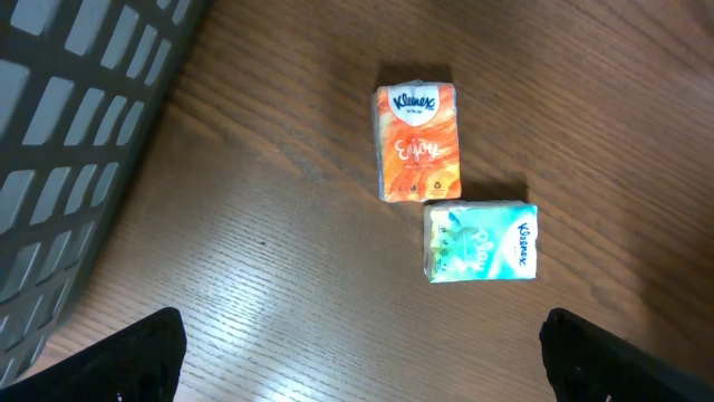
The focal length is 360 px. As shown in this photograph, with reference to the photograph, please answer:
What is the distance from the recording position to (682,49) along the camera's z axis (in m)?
0.270

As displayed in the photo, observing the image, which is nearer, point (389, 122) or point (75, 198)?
point (75, 198)

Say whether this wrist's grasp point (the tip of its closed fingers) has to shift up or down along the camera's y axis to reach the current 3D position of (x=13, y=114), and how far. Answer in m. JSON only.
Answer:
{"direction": "up", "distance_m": 0.062}

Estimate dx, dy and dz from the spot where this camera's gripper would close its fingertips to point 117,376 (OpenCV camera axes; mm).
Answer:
(-47, 1, -24)

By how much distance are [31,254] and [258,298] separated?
13.2cm

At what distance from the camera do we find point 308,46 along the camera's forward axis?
247 millimetres

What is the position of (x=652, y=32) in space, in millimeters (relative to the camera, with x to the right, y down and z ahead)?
(217, -126, 267)

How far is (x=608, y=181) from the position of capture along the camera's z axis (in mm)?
275

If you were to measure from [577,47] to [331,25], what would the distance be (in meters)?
0.180

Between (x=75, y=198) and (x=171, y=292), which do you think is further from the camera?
(x=171, y=292)

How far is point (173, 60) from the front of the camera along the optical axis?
225 mm

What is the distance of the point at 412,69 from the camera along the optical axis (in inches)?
10.03

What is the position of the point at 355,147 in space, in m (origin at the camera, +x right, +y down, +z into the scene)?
(-0.003, -0.038, 0.257)

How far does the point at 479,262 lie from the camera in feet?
0.777

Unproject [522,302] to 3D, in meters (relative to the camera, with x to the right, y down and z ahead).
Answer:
(0.126, 0.077, 0.279)

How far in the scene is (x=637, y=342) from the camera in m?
0.291

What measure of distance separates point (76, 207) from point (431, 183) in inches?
7.89

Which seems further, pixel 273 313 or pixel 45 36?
pixel 273 313

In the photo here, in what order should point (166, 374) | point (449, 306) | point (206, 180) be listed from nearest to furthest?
point (166, 374), point (206, 180), point (449, 306)

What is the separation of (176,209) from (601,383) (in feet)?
0.828

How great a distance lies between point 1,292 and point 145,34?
13.1cm

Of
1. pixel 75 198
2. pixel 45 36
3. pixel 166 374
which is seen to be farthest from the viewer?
pixel 75 198

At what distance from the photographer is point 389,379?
27.6cm

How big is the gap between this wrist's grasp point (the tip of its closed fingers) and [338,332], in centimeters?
18.5

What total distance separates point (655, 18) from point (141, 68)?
348 millimetres

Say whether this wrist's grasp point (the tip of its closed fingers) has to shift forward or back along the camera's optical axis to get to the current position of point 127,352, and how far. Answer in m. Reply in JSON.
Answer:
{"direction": "back", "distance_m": 0.021}

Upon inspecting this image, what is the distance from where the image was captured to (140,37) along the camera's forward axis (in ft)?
0.554
